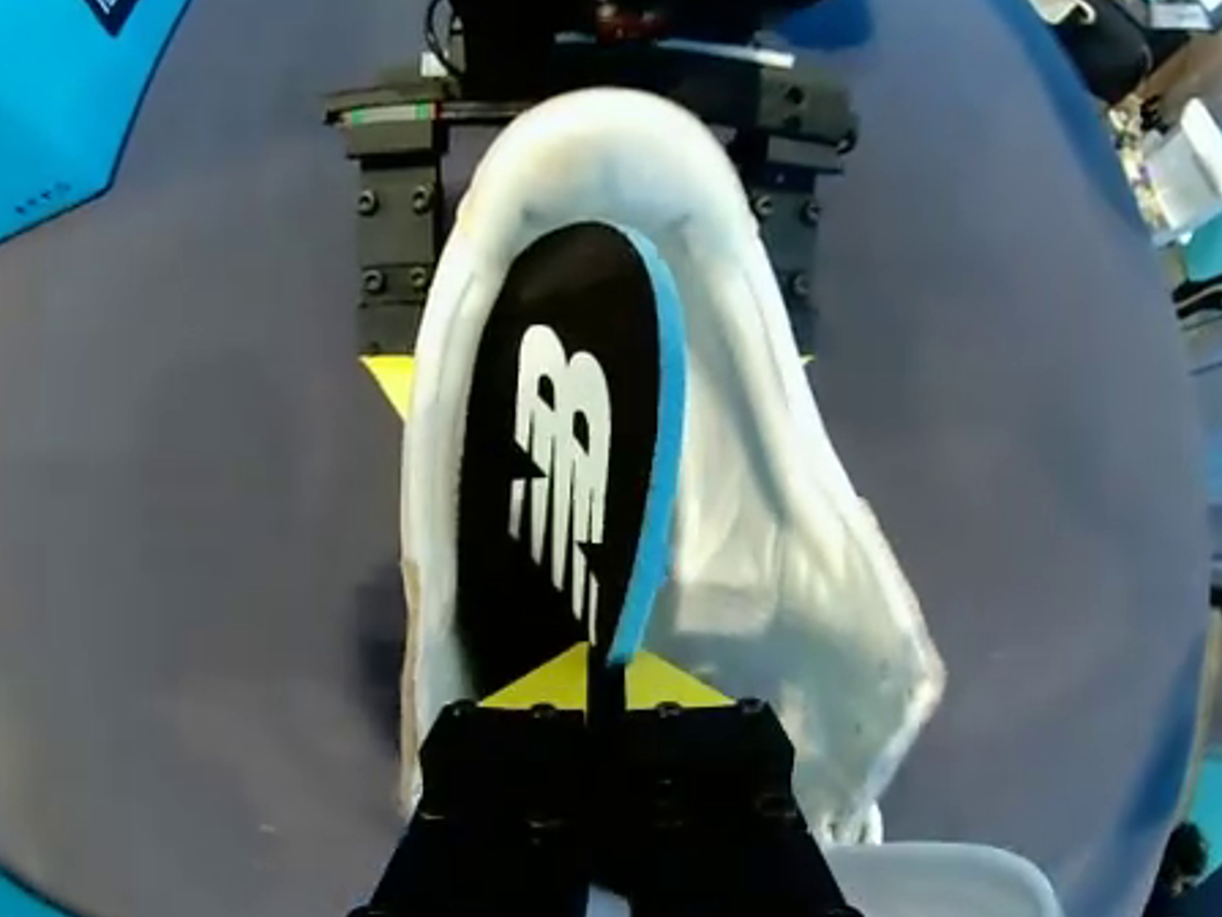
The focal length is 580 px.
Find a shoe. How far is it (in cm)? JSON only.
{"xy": [587, 181], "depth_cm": 9.7}
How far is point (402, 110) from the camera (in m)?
0.119
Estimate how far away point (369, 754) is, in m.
0.169
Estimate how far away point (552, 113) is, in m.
0.091
